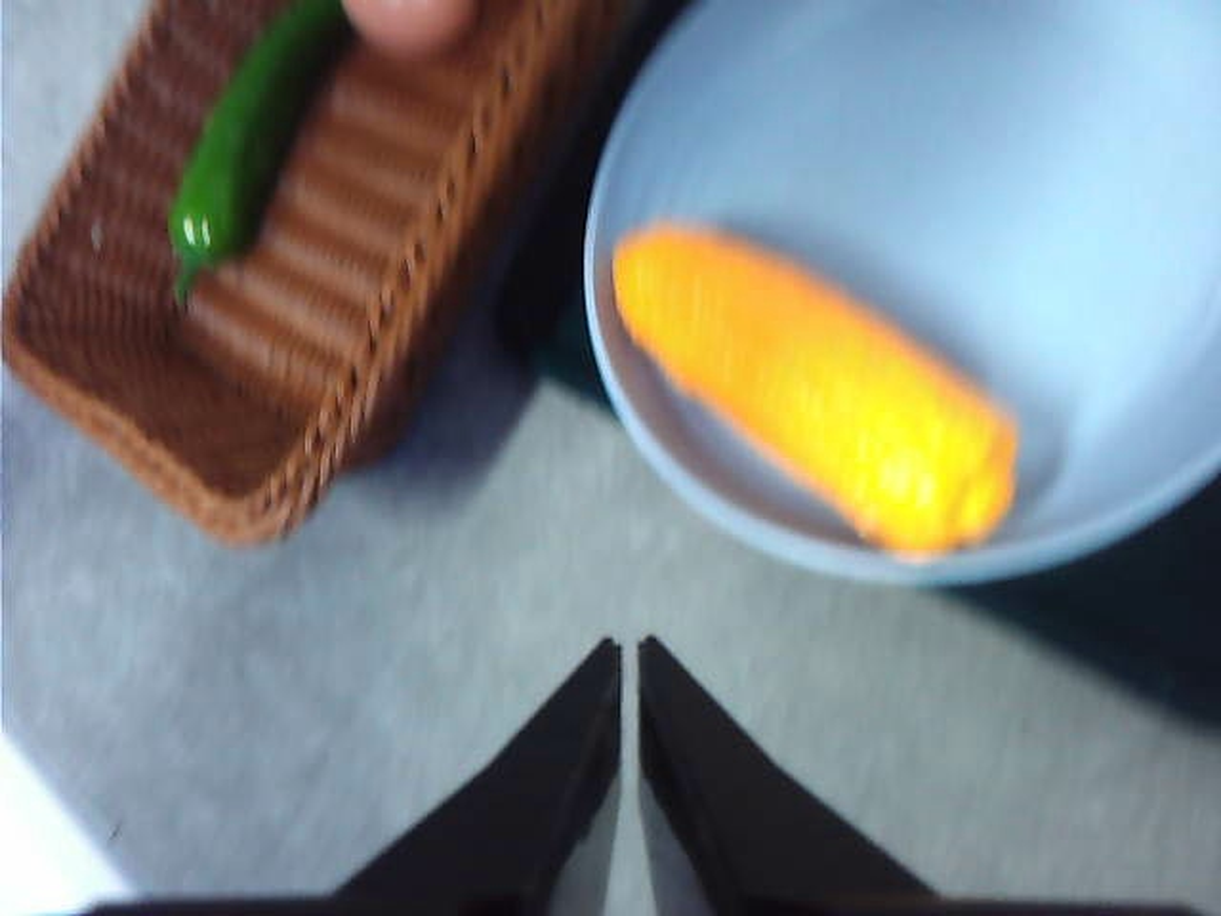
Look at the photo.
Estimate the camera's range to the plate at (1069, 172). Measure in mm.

Approximately 249mm.

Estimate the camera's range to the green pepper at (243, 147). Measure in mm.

Approximately 345mm.

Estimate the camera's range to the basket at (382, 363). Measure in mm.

Approximately 265mm.

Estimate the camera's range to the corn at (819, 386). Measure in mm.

Approximately 220mm.

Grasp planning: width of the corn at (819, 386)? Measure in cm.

4.7cm

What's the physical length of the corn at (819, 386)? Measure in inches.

5.4in end to end.

